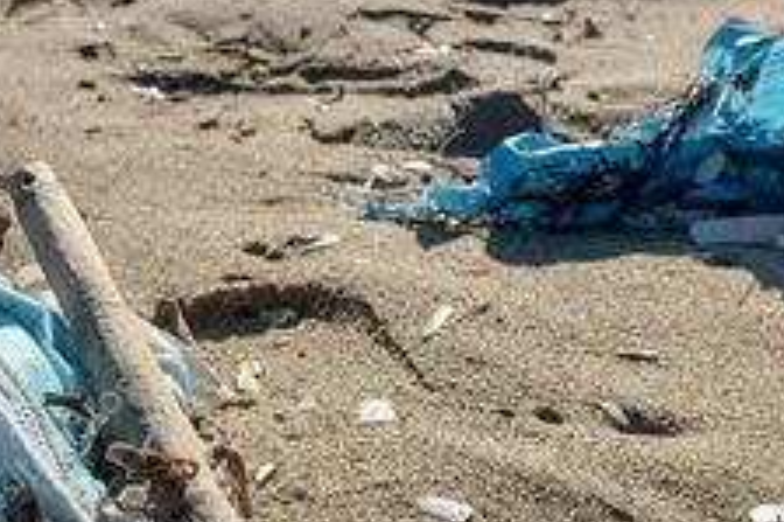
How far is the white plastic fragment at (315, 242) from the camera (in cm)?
87.7
